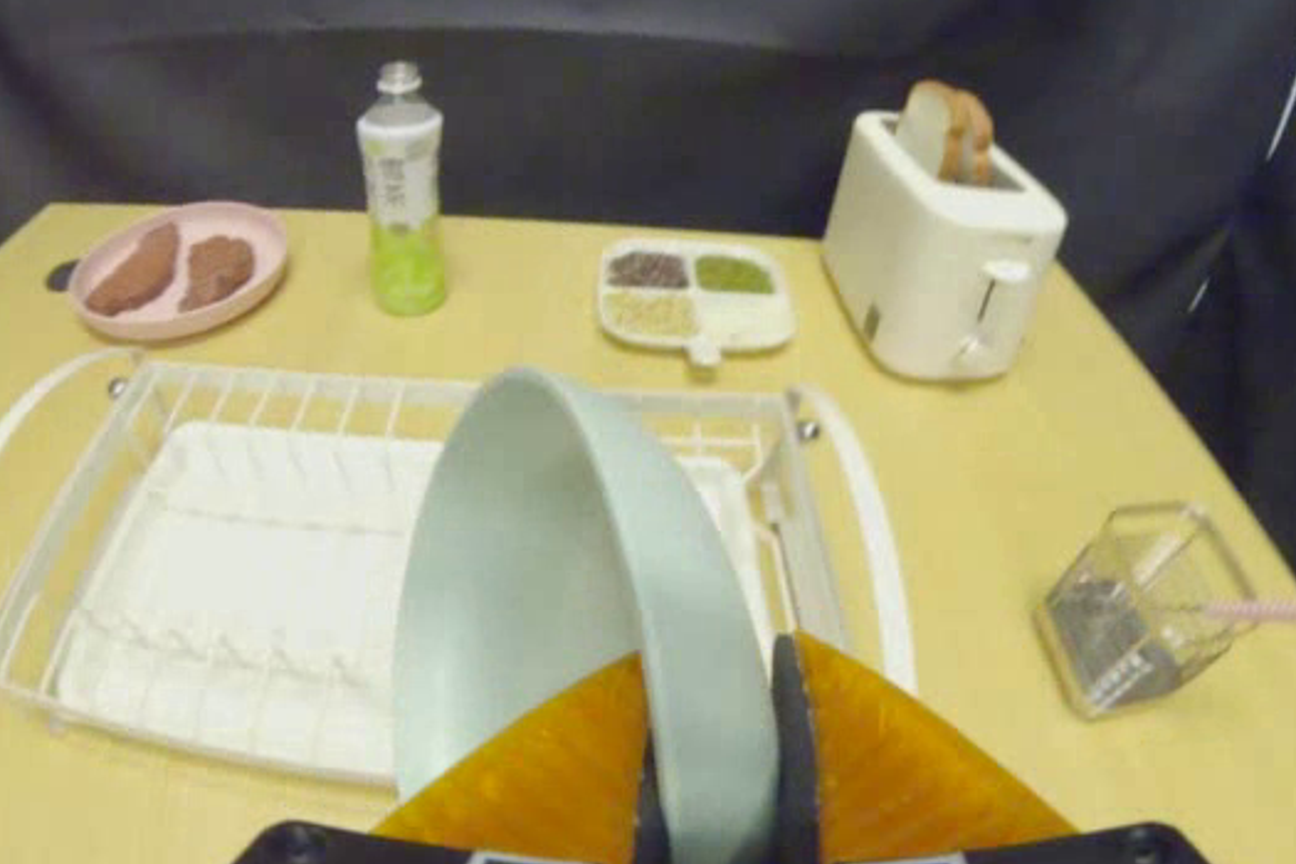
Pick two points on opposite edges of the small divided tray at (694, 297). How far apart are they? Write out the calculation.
Real size: about 16.9 cm
Edge pixels: (595, 295), (794, 312)
Apparent size = sqrt((794 - 595)^2 + (312 - 295)^2) = 200 px
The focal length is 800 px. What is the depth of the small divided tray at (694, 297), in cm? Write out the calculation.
Distance = focal length * real size / apparent size = 800 * 16.9 / 200 = 67.6 cm
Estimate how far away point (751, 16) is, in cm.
74.2
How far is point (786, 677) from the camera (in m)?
0.127
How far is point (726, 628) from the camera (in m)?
0.118
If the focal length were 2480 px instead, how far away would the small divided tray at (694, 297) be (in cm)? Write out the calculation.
Distance = focal length * real size / apparent size = 2480 * 16.9 / 200 = 209.6 cm
